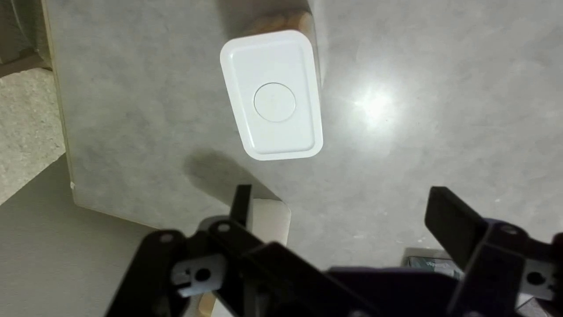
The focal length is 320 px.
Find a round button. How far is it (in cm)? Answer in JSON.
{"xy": [274, 98], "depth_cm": 38.5}
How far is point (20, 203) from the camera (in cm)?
74.1
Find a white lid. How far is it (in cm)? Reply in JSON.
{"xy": [266, 60], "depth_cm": 36.1}
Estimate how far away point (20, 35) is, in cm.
89.0
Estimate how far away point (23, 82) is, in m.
1.664
